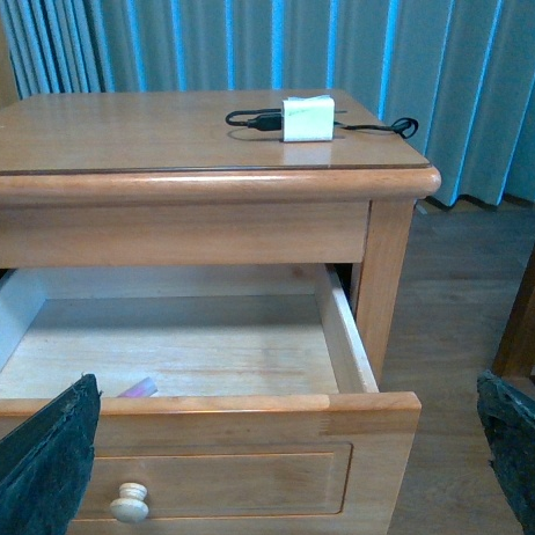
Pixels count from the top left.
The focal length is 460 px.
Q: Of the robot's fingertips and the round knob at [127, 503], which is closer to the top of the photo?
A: The robot's fingertips.
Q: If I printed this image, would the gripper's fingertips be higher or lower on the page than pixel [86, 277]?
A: Lower.
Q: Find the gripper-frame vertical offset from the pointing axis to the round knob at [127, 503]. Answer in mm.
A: 200 millimeters down.
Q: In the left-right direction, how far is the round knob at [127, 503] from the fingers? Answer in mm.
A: 82 millimeters to the left.
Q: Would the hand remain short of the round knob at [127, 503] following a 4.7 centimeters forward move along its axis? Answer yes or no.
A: Yes.
